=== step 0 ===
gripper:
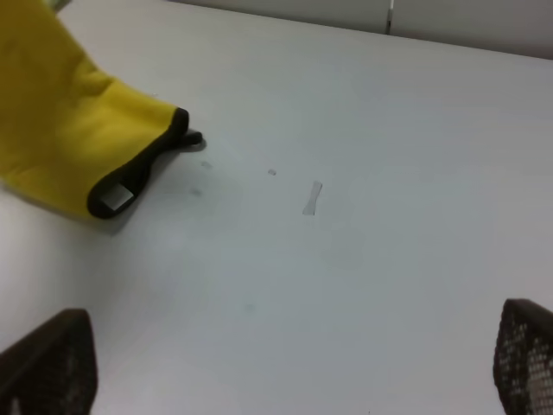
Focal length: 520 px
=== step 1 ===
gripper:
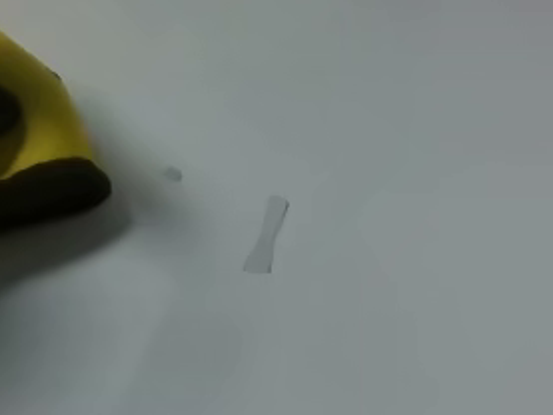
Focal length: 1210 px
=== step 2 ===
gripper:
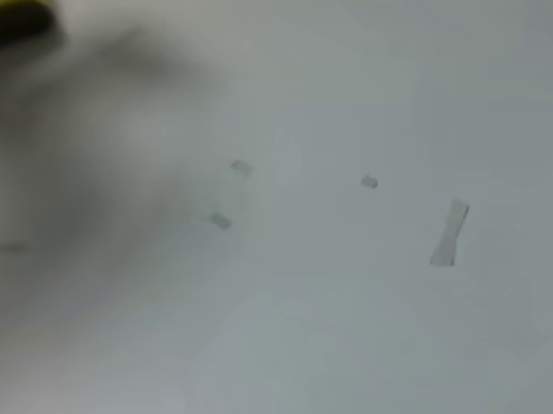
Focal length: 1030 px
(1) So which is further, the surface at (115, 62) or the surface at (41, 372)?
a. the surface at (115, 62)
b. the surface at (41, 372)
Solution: a
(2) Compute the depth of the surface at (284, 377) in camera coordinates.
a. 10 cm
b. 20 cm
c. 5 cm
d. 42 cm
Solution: d
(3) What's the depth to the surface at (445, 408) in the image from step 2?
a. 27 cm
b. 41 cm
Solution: b
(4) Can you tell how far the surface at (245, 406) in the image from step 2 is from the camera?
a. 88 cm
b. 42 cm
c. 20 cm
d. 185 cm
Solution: b
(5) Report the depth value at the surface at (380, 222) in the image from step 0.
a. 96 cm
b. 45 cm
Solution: b
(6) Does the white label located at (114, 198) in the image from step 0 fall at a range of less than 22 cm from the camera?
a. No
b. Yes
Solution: a
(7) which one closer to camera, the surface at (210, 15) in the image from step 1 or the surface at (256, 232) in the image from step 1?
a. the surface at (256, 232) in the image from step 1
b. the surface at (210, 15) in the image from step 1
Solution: a
